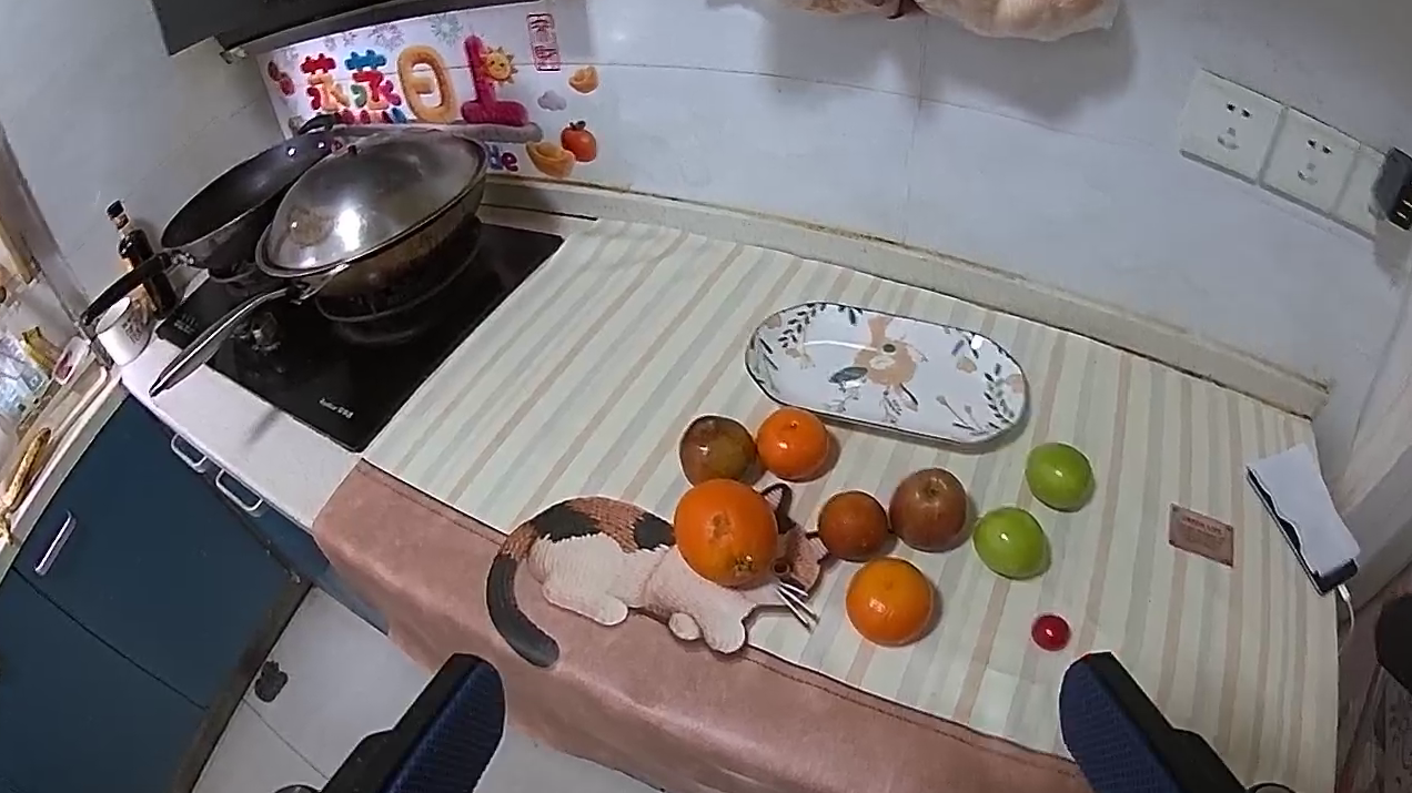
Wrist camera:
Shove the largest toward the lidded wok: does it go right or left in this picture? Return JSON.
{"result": "left"}
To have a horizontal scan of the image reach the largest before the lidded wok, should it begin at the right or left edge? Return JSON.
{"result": "right"}
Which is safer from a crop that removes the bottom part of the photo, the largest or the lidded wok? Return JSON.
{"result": "the lidded wok"}
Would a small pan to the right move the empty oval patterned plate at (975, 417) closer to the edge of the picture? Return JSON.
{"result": "no"}
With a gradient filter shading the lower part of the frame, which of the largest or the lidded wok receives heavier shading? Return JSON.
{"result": "the largest"}
